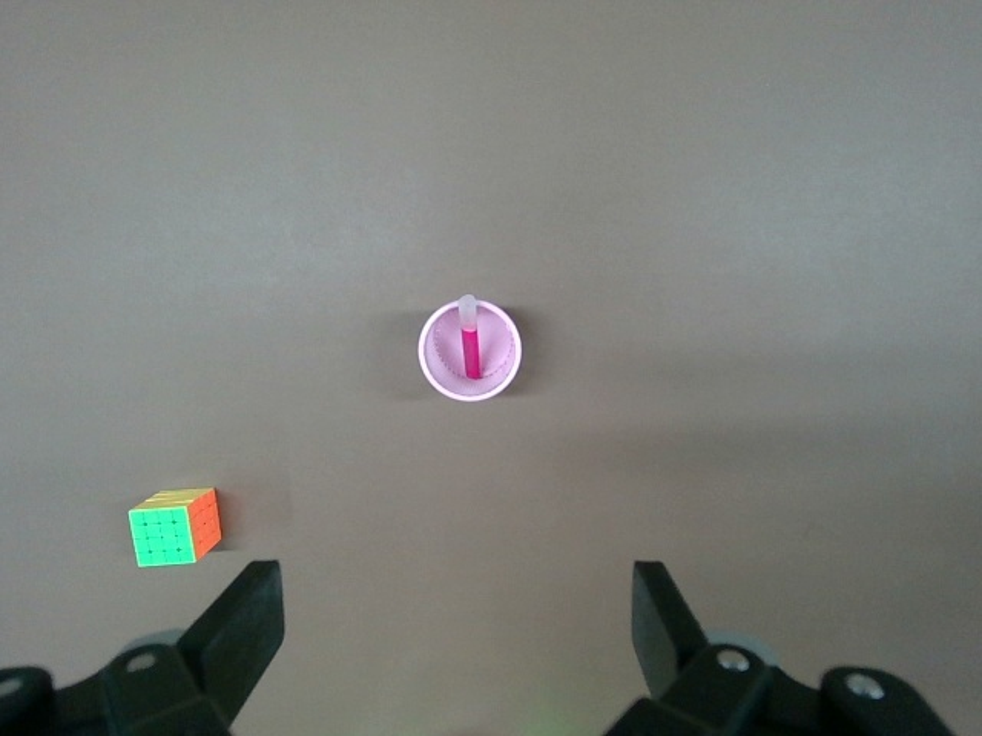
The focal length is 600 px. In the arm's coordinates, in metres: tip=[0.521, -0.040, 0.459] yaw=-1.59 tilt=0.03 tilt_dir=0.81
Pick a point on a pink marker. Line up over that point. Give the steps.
Pink marker: at (465, 305)
Spot straight below the gripper: (496, 404)
Gap right in the image ≈ -0.022 m
Gap up in the image ≈ 0.098 m
Image right, in the arm's axes = (cos(yaw), sin(yaw)) = (cos(-1.59), sin(-1.59)) = (-0.019, -1.000)
Image up, in the arm's axes = (-sin(yaw), cos(yaw)) = (1.000, -0.019)
Move = gap right * image right + gap up * image up = -0.022 * (-0.019, -1.000) + 0.098 * (1.000, -0.019) = (0.098, 0.020) m
New position = tip + move = (0.521, -0.040) + (0.098, 0.020) = (0.619, -0.020) m
Distance to move = sqrt(0.098^2 + 0.020^2) = 0.100 m
Lined up before moving (within 0.02 m)? 0.100 >= 0.02, so no
